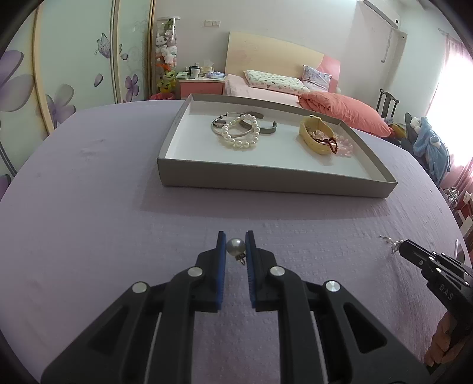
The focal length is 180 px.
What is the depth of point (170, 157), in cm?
20.1
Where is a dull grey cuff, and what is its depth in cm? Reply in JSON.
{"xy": [267, 130], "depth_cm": 28.1}
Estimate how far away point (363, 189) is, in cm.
19.9
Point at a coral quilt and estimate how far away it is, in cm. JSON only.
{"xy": [345, 110], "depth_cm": 101.0}
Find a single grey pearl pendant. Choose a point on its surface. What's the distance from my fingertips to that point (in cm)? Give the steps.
Where the fingertips would meet: pixel (235, 240), depth ≈ 13.1 cm
Single grey pearl pendant: pixel (236, 246), depth ≈ 11.3 cm
Ahead = object depth - fingertip depth = 11.3 - 13.1 = -1.8 cm
Right of the fingertips ≈ 0.1 cm
Down from the fingertips ≈ -0.1 cm
Straight-line distance = sqrt(ahead^2 + right^2 + down^2) = sqrt((-1.8)^2 + 0.1^2 + (-0.1)^2) = 1.8 cm
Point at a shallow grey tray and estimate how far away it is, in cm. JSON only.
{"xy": [274, 185], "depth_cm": 18.4}
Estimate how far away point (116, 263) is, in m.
0.12
